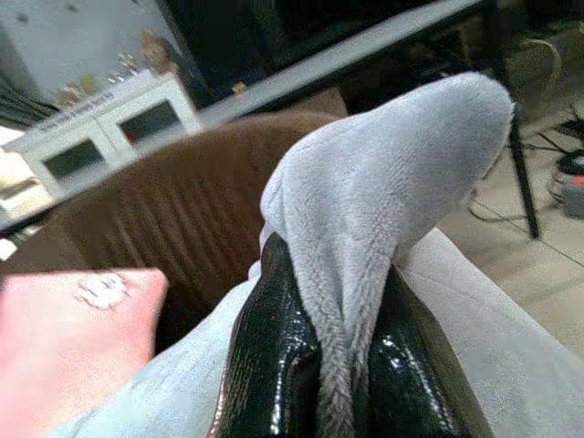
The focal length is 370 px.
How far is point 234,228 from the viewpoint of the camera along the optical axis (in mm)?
703

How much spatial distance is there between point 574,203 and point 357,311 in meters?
1.303

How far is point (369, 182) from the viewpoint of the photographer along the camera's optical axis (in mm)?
74

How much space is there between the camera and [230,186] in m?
0.701

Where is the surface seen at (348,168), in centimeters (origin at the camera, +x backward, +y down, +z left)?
(-7.7, -1.0, -1.2)

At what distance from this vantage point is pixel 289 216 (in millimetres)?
77

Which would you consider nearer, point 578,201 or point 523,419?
point 523,419

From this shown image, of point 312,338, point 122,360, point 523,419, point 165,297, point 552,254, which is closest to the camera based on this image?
point 312,338

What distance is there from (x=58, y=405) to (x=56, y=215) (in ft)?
1.459

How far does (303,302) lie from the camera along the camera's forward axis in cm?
6.2

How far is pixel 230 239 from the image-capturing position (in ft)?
2.322

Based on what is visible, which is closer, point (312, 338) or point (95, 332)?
point (312, 338)

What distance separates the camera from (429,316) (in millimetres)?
61

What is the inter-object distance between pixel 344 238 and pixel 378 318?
15 millimetres

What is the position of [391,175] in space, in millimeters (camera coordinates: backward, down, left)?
(-73, -8, -20)

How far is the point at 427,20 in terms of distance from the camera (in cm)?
85.2

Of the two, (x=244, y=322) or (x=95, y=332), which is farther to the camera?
(x=95, y=332)

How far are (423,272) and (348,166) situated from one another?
0.041 meters

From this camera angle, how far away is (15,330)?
561 millimetres

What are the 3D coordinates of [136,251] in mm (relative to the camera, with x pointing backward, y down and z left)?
(-735, 71, 310)

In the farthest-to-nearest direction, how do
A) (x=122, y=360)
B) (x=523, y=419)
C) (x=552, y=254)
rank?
(x=552, y=254)
(x=122, y=360)
(x=523, y=419)

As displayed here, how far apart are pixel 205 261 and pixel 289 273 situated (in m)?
0.682
